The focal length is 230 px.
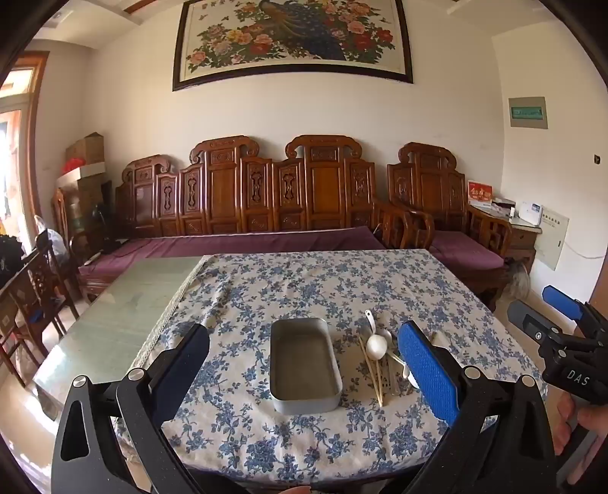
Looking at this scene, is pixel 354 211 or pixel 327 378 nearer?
pixel 327 378

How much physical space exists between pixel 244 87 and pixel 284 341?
164.8cm

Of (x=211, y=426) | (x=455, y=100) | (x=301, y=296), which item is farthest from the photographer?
(x=455, y=100)

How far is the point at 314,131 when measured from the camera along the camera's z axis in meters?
1.448

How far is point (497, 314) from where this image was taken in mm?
1177

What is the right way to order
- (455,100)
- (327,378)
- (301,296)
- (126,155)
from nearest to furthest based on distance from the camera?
1. (327,378)
2. (301,296)
3. (455,100)
4. (126,155)

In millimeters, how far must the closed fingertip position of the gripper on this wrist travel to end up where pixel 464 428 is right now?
101

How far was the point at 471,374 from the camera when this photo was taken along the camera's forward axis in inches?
2.45

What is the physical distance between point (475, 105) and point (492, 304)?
64.80 inches

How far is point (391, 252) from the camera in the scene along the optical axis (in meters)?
0.950

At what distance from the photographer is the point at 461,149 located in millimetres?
1446

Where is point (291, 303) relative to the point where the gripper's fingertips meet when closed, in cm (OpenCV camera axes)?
(-3.5, 9.1, 51.8)

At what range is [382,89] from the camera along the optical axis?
4.260 ft

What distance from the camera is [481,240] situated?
4.307ft

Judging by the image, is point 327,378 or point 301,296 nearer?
point 327,378

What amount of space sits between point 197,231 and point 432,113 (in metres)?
2.007

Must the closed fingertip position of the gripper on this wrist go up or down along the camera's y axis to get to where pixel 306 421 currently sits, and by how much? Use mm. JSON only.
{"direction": "down", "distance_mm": 244}

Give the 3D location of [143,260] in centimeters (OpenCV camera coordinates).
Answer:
(-76.5, 0.6, 92.4)

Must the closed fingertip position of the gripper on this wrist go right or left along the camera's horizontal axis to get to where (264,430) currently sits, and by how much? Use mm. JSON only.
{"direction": "left", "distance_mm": 66}

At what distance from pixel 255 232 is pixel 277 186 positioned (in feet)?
1.127

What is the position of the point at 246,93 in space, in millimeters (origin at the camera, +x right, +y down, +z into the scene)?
(-405, -1166, 1315)

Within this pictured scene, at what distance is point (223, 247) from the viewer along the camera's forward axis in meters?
1.322

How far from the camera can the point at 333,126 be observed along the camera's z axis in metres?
1.432

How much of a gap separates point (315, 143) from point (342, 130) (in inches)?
9.04

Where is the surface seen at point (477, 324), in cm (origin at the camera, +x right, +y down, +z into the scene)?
(49.0, 18.5, 50.7)

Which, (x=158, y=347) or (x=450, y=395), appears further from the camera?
(x=158, y=347)

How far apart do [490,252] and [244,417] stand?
1565 mm
